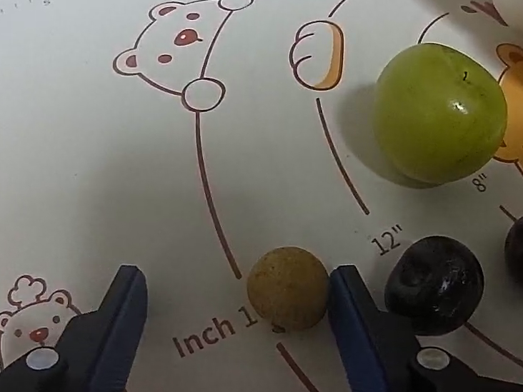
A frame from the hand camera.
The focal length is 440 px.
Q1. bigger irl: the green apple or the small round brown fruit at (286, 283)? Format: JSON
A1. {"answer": "green apple"}

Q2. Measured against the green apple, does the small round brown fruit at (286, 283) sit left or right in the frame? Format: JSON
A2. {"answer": "left"}

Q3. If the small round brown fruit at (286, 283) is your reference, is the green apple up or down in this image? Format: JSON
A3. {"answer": "up"}

